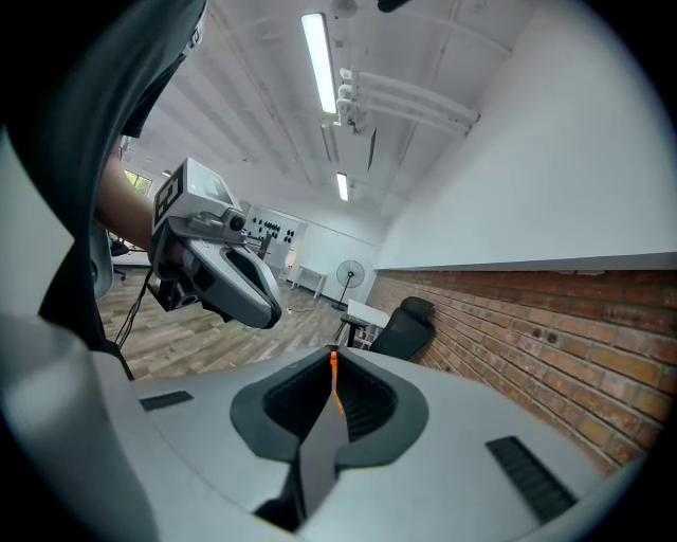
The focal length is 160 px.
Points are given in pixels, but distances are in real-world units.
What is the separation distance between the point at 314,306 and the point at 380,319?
217.8 centimetres

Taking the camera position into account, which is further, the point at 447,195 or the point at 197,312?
the point at 197,312

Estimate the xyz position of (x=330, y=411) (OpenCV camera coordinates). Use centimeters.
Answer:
(-2.6, 42.1, 38.6)

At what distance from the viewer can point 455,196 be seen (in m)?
1.072

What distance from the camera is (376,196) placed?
3669 millimetres

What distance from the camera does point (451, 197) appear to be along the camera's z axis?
1153 millimetres

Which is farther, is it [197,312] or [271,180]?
[271,180]

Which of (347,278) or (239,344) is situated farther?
(347,278)

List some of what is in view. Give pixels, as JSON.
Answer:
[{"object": "orange stick", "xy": [335, 391]}]

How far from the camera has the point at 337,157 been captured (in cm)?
227.5

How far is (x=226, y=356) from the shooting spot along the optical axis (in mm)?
1178

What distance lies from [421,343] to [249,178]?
6.581 m

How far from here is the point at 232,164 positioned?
4214 mm

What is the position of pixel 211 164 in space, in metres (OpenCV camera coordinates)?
(-4.252, -3.519, 3.851)

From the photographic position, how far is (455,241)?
0.933 meters

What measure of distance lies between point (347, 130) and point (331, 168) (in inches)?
80.79

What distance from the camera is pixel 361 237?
444.6cm

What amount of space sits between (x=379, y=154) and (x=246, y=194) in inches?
184.33
